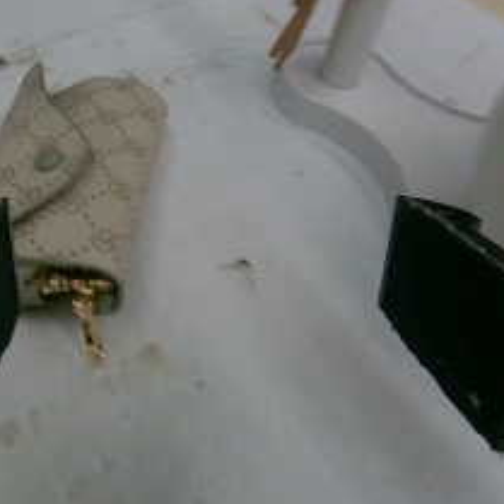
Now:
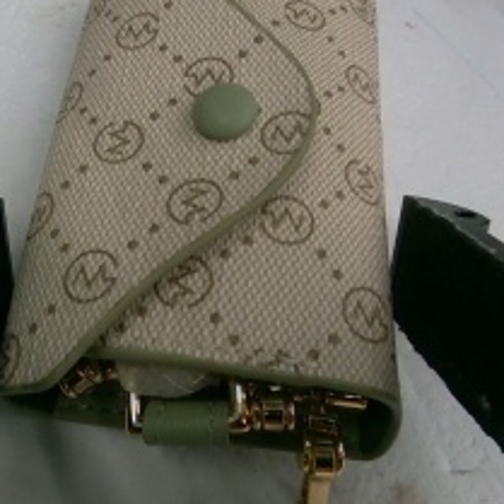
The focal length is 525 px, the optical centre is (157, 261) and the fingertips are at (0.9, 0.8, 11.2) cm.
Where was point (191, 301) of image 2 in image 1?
[23, 236]
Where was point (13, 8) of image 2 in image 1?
out of view
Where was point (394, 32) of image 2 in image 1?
[191, 125]
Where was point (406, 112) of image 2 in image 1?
[190, 166]
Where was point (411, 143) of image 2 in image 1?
[190, 182]
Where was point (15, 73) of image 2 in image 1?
out of view
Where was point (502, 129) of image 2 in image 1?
[247, 173]
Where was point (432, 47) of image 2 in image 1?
[214, 131]
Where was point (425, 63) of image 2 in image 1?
[208, 140]
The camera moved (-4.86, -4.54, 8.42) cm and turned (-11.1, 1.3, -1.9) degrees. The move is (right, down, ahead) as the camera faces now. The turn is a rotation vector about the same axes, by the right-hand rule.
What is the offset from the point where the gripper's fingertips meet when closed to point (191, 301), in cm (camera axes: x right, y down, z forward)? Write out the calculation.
In image 1: (23, 236)
Lens distortion: small
Corrected for the turn = (23, 236) rotated by (11.1, -1.3, 1.9) degrees = (9, 126)
Parallax in x = 9 - 191 = -182 px
Pixels from centre = 9 - 157 = -148 px
Depth = (focal length * move right - pixels from centre * move ahead) / parallax = (525 * (-4.86) - (-148) * 8.42) / (-182) = (-2551.5 - (-1246.16)) / (-182) = -1305.34 / (-182) = 7.2 cm
Right of the camera = (x - centre x) * depth / focal length = (191 - 157) * 7.2 / 525 = 0.5 cm
Down from the camera = (y - centre y) * depth / focal length = (301 - 261) * 7.2 / 525 = 0.5 cm
Offset = (right, down, depth) - fingertips = (0.5, 0.5, 7.2) - (0.9, 0.8, 11.2) = (-0.4, -0.3, -4.0) cm
Between the fingers? maybe
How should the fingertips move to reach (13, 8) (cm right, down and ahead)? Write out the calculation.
In image 1: out of view, so can't triangulate
Depth: about 13.2 cm
Right of the camera = (x - centre x) * depth / focal length = (13 - 157) * 13.2 / 525 = -3.6 cm
Down from the camera = (y - centre y) * depth / focal length = (8 - 261) * 13.2 / 525 = -6.4 cm
Offset = (right, down, depth) - fingertips = (-3.6, -6.4, 13.2) - (0.9, 0.8, 11.2) = (-4.5, -7.2, 2.0) cm
Between the fingers? no
